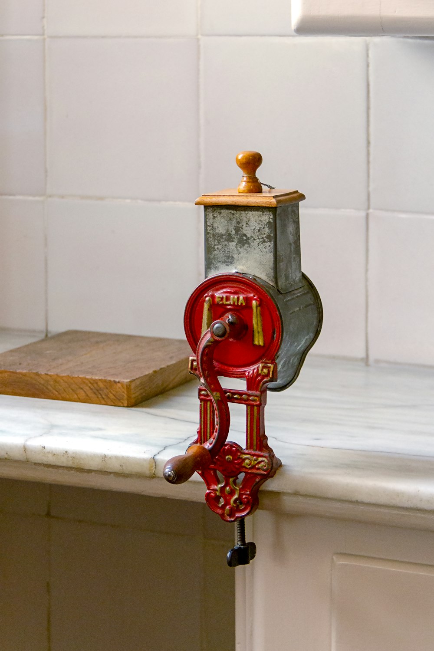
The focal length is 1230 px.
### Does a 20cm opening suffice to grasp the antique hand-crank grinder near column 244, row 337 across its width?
yes

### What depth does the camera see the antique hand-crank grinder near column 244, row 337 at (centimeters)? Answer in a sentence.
The estimated depth of the antique hand-crank grinder near column 244, row 337 from the camera is 108.2cm.

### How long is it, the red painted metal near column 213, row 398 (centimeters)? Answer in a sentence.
The object referred to as the red painted metal near column 213, row 398 is roughly 21.8cm long.

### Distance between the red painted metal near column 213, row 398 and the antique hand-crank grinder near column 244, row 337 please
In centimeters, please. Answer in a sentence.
From the red painted metal near column 213, row 398 to the antique hand-crank grinder near column 244, row 337 it is 6.1cm.

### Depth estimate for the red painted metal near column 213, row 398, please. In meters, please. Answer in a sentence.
From where the picture was taken, the red painted metal near column 213, row 398 is about 1.088m away.

